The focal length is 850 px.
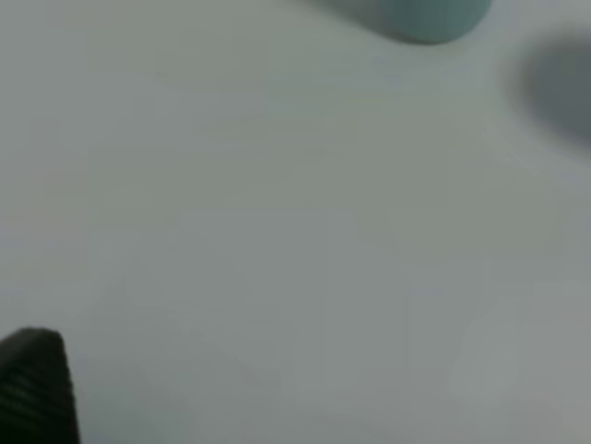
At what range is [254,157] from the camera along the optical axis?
0.41 m

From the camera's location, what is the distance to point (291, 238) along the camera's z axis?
385 mm

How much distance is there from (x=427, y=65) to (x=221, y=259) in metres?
0.15

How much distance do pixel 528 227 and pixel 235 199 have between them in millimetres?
135

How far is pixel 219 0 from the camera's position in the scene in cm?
46.4

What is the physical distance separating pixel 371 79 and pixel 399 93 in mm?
17

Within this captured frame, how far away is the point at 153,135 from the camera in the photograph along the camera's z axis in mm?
421

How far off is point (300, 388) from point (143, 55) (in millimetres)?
201

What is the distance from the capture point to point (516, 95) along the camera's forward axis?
1.359 ft

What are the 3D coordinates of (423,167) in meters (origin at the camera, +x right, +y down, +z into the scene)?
(0.061, -0.026, 0.398)

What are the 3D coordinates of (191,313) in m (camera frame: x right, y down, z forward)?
(-0.044, 0.039, 0.371)

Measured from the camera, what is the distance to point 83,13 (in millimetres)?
466

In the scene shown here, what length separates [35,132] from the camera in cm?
42.8

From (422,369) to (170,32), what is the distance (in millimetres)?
226

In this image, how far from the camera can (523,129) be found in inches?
15.90

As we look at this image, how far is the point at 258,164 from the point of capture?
40.8 cm

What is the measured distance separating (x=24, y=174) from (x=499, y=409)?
24.3 centimetres

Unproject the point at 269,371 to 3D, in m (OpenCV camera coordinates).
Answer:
(-0.010, 0.061, 0.354)
